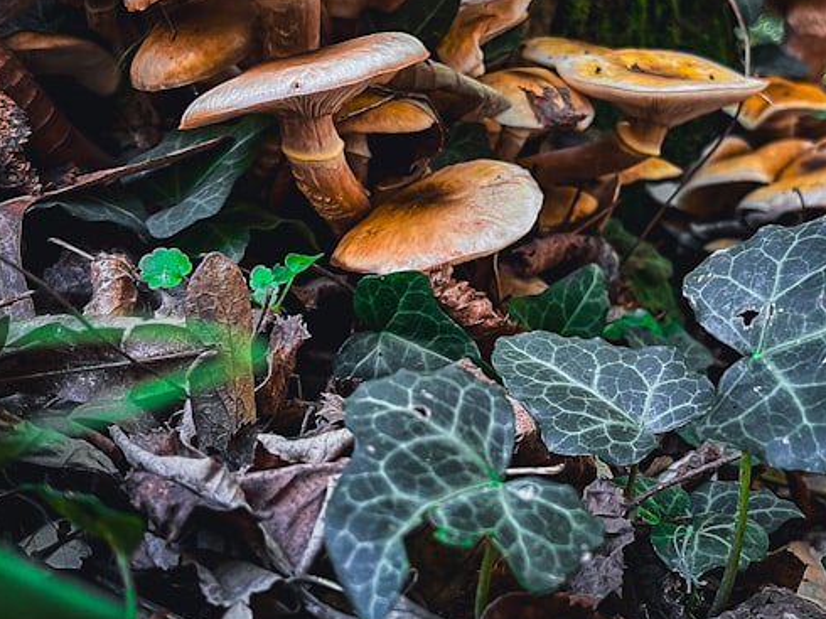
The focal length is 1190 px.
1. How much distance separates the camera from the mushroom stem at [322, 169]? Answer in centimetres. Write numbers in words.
twenty-eight centimetres
